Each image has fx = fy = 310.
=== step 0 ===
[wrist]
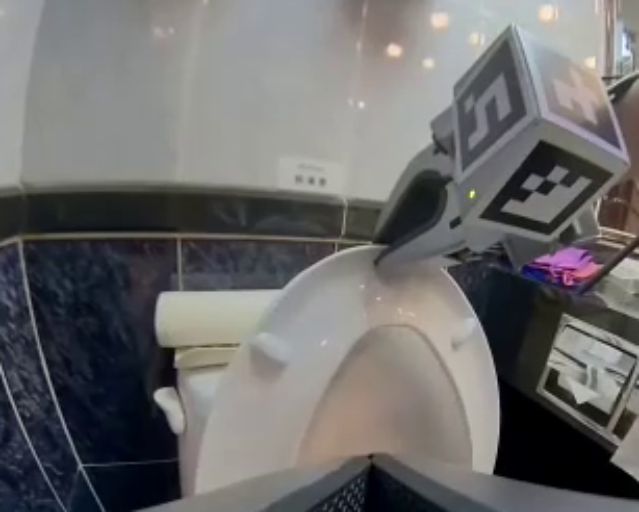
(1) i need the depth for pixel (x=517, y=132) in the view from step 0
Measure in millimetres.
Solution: 112
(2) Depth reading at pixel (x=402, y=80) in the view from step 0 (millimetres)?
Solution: 469
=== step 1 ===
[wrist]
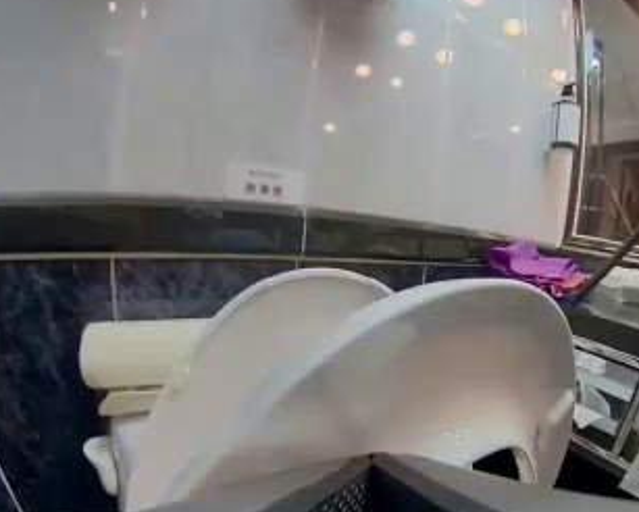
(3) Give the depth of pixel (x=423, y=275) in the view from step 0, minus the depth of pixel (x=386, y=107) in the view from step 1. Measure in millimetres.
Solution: -154
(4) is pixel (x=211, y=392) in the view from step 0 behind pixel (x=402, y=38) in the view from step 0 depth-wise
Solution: No.
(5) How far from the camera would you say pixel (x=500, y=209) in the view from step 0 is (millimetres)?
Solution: 142
